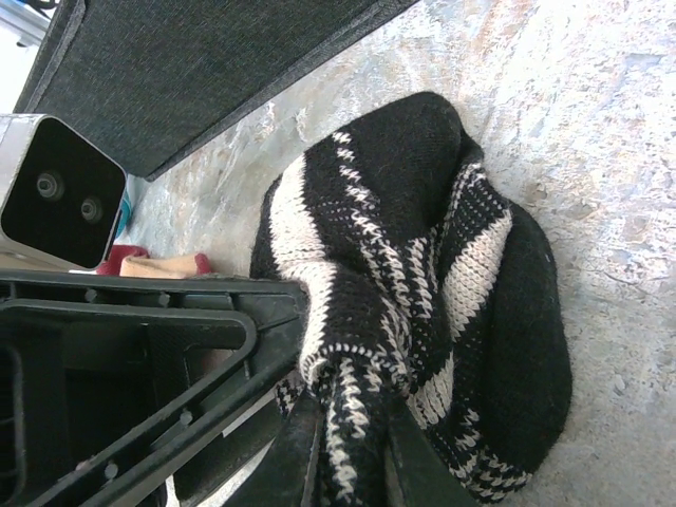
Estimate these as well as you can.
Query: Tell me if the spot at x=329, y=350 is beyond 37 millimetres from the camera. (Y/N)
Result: Y.
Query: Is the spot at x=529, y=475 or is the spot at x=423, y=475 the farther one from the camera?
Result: The spot at x=529, y=475.
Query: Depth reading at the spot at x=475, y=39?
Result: 149 millimetres.
